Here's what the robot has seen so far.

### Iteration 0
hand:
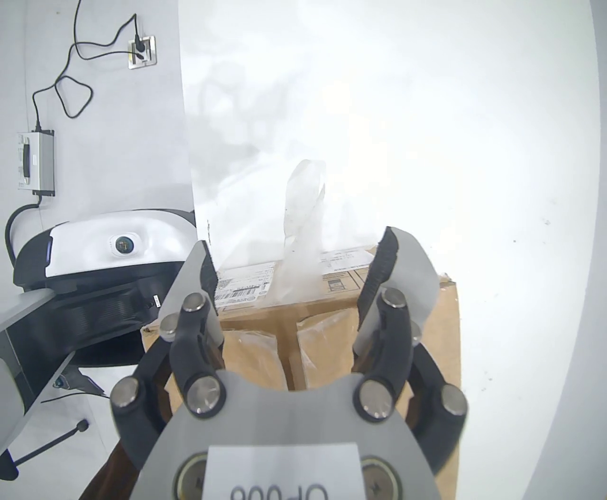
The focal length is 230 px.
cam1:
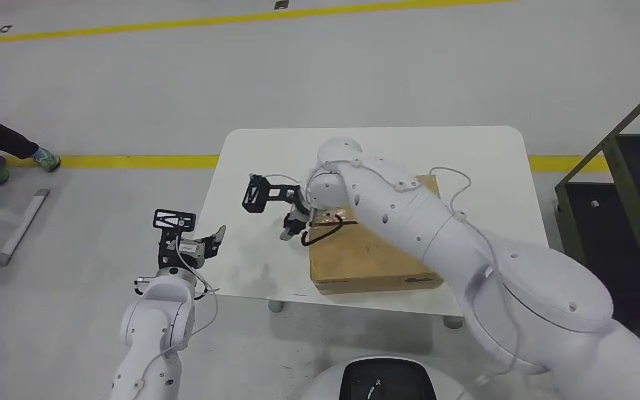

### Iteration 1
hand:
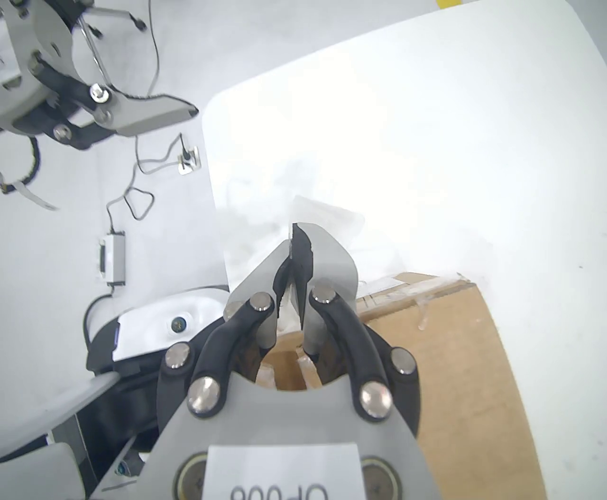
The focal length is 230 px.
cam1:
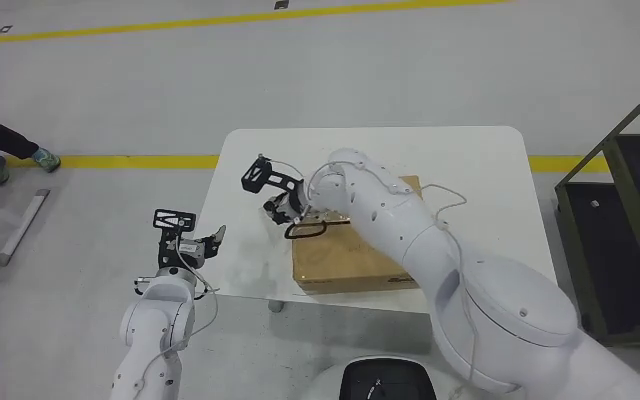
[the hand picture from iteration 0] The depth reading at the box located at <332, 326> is 0.15 m.
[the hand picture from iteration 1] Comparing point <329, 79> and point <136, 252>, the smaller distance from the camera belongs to point <329, 79>.
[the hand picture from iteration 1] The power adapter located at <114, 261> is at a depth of 1.12 m.
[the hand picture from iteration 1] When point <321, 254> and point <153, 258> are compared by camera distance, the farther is point <153, 258>.
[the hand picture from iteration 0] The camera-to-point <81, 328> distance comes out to 0.66 m.
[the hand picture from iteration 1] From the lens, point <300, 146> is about 0.33 m away.
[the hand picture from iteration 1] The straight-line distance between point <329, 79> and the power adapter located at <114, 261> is 1.28 m.
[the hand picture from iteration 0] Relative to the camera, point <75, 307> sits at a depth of 0.65 m.
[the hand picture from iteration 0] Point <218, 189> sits 0.31 m from the camera.
